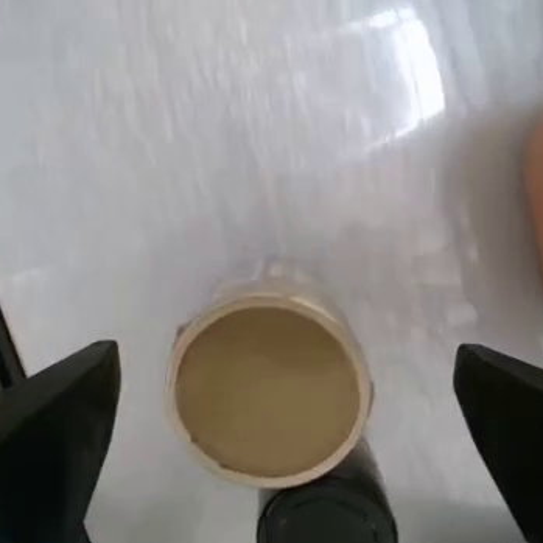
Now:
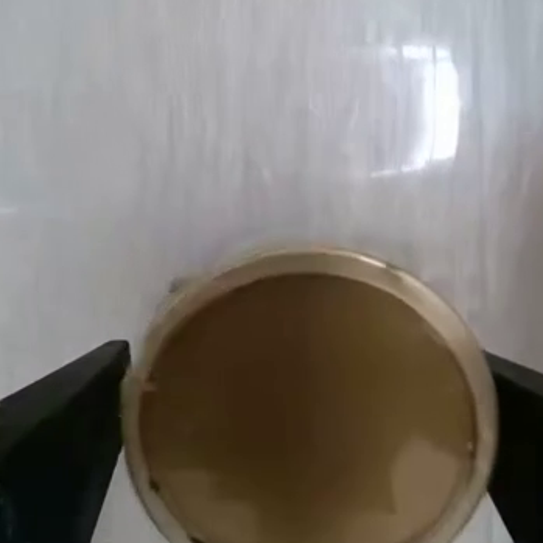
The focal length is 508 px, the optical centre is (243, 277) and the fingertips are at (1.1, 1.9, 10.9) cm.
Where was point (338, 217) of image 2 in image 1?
[327, 210]
